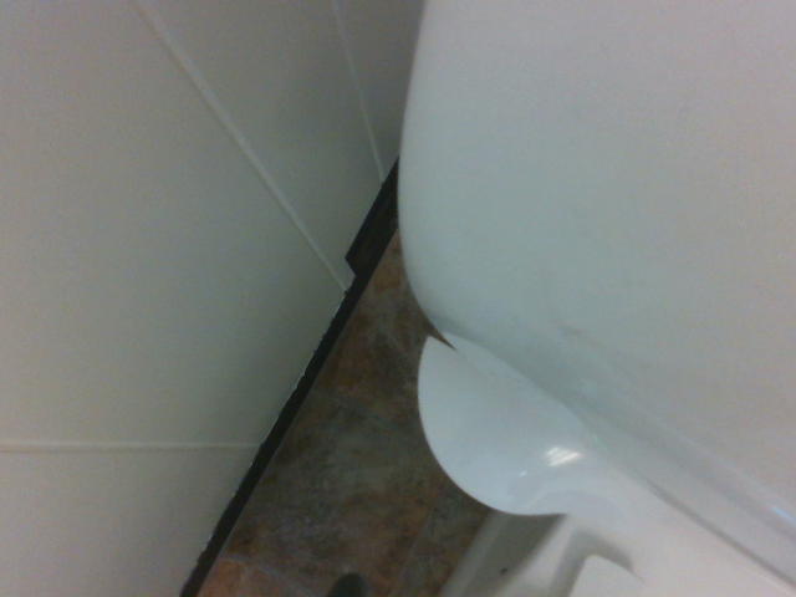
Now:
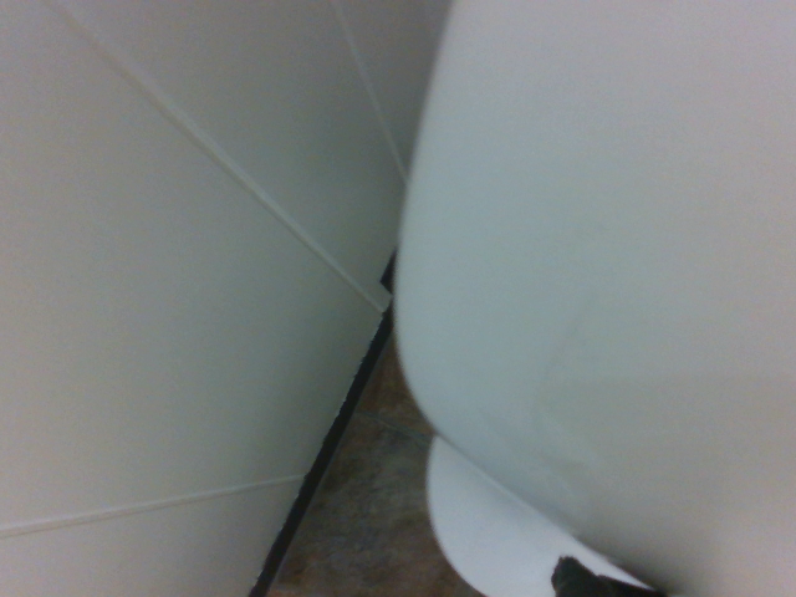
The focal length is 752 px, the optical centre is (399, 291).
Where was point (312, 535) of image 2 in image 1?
[263, 507]
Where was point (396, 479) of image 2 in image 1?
[349, 456]
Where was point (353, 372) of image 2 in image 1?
[314, 346]
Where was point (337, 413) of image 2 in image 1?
[296, 386]
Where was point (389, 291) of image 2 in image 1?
[354, 268]
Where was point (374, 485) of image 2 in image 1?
[328, 461]
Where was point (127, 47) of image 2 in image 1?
out of view
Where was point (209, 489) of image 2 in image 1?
[167, 442]
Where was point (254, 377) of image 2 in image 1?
[218, 333]
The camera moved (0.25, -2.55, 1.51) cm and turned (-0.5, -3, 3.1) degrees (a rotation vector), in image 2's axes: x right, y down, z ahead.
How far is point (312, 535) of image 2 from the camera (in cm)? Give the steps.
Match in image 1: (263, 507)
Lens distortion: small
Corrected for the turn = (263, 507) rotated by (0.5, 3, -3.1) degrees = (315, 504)
Parallax in y = 504 − 535 = -31 px
Pixels from centre = 504 − 291 = 213 px
Depth = (focal length × move down − pixels from centre × move ahead) ÷ parallax = (752 × (-2.55) − 213 × 1.51) ÷ (-31) = (-1917.6 − 321.63) ÷ (-31) = -2239.23 ÷ (-31) = 72.2 cm
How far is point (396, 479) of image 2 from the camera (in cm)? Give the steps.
Match in image 1: (349, 456)
Lens distortion: small
Corrected for the turn = (349, 456) rotated by (0.5, 3, -3.1) degrees = (397, 450)
Parallax in y = 450 − 479 = -29 px
Pixels from centre = 450 − 291 = 159 px
Depth = (focal length × move down − pixels from centre × move ahead) ÷ parallax = (752 × (-2.55) − 159 × 1.51) ÷ (-29) = (-1917.6 − 240.09) ÷ (-29) = -2157.69 ÷ (-29) = 74.4 cm
